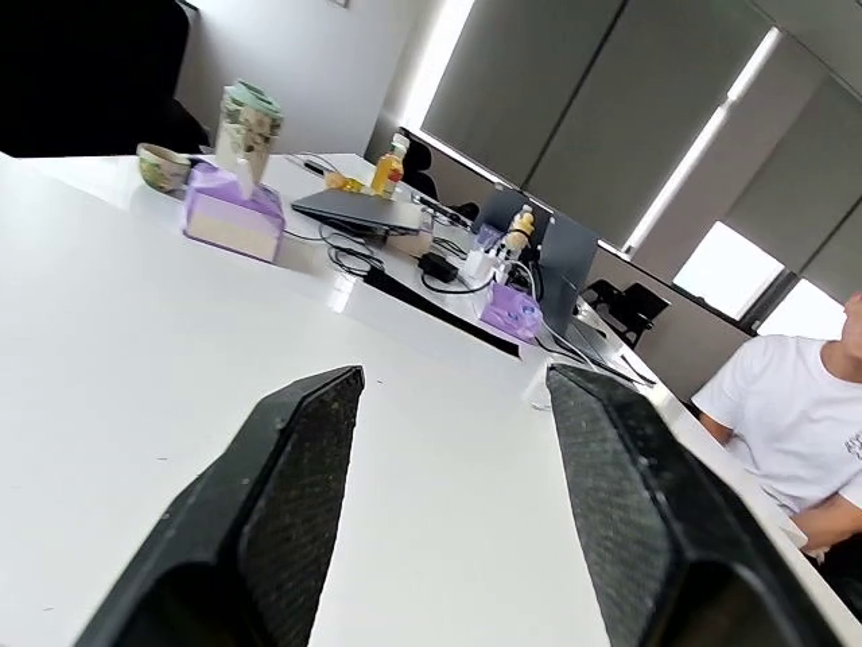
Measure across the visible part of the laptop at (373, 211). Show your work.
True size ≈ 25.0 cm
Opposite edges: (297, 200), (421, 219)
Size in pixels = √((421 - 297)² + (219 - 200)²) = 125 px
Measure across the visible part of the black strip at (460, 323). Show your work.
True size ≈ 28.8 cm
Opposite edges: (368, 273), (519, 356)
Size in pixels = √((519 - 368)² + (356 - 273)²) = 172 px
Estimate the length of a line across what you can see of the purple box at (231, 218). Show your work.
True size ≈ 7.2 cm
Opposite edges: (223, 247), (241, 187)
Size in pixels = √((241 - 223)² + (247 - 187)²) = 63 px
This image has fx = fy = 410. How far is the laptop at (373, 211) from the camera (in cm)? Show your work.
Depth = focal length × true size / size in pixels = 410 × 25.0 / 125 = 82.0 cm
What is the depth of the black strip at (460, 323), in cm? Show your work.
Depth = focal length × true size / size in pixels = 410 × 28.8 / 172 = 68.7 cm
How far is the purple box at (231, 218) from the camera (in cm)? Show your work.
Depth = focal length × true size / size in pixels = 410 × 7.2 / 63 = 46.9 cm
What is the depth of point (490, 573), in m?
0.283
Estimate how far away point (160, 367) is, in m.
0.288
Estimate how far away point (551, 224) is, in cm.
106.3
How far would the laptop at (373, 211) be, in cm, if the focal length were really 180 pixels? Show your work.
Depth = focal length × true size / size in pixels = 180 × 25.0 / 125 = 36.0 cm
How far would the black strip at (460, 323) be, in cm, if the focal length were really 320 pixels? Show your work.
Depth = focal length × true size / size in pixels = 320 × 28.8 / 172 = 53.6 cm
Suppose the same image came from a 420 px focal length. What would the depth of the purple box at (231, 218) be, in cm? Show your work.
Depth = focal length × true size / size in pixels = 420 × 7.2 / 63 = 48.0 cm
